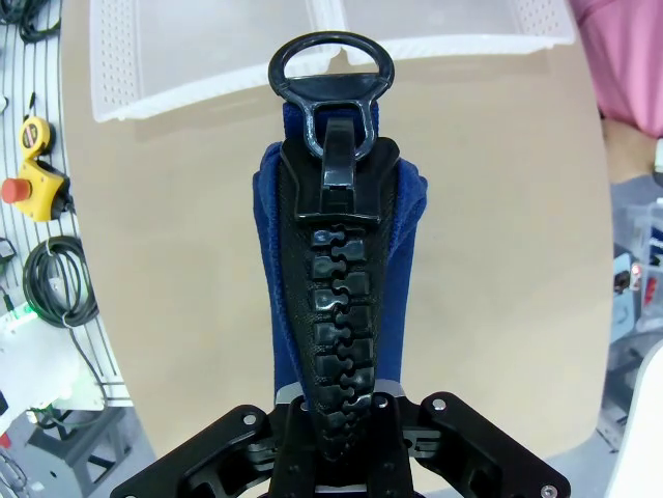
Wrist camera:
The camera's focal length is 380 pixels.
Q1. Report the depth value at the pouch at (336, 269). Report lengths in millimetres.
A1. 90

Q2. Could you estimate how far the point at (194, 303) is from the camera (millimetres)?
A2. 370

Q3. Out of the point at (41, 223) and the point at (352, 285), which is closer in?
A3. point at (352, 285)

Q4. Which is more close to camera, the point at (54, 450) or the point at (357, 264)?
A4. point at (357, 264)

